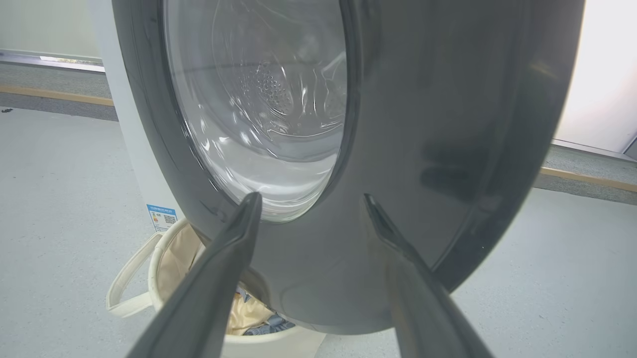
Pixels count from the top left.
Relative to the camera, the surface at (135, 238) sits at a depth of 63.4 cm.
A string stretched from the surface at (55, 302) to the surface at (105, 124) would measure 93.1 cm.
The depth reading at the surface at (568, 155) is 125.9 cm.
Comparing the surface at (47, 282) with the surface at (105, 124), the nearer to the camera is the surface at (47, 282).
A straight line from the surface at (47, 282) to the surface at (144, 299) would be 38.0 cm long.
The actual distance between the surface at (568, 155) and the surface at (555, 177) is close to 26.1 cm.
